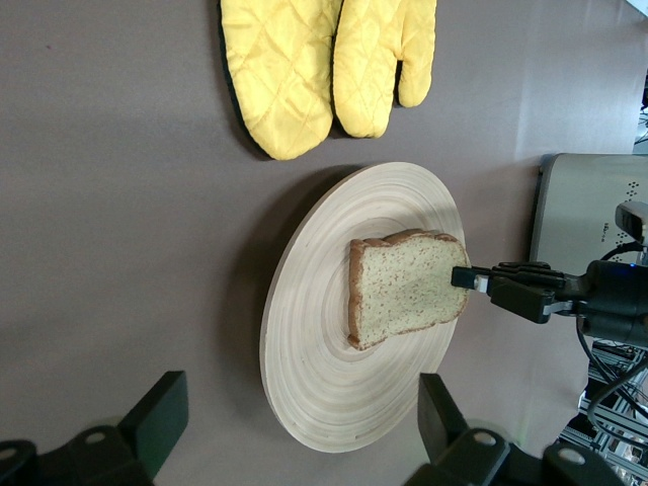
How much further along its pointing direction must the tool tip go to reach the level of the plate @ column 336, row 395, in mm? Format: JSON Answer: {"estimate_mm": 227}
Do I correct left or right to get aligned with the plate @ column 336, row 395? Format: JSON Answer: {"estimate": "right"}
